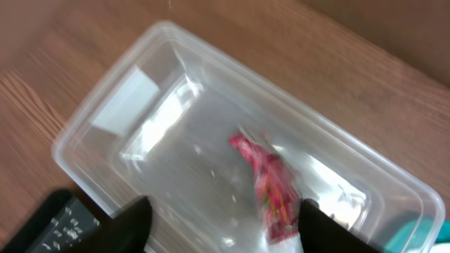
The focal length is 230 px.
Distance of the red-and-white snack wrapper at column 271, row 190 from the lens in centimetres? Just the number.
24.2
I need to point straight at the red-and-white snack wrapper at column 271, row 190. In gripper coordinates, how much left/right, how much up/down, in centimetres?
4.9 to the right, 9.4 down
